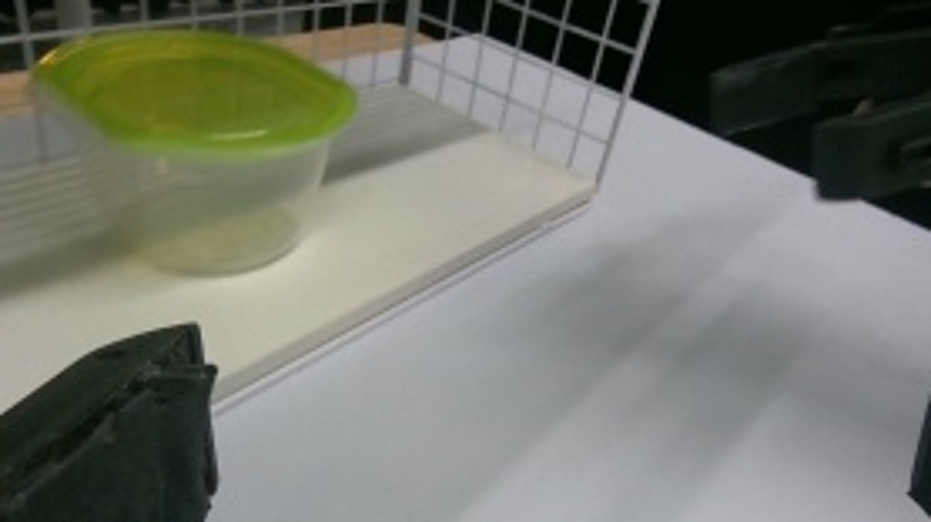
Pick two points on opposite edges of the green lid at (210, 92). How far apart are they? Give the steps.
True size ≈ 10.4 cm
Edges: (48, 92), (353, 92)
Size in the image = 353 − 48 = 305 px
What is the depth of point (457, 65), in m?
0.552
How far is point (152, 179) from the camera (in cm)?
24.2
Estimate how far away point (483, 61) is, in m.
0.580
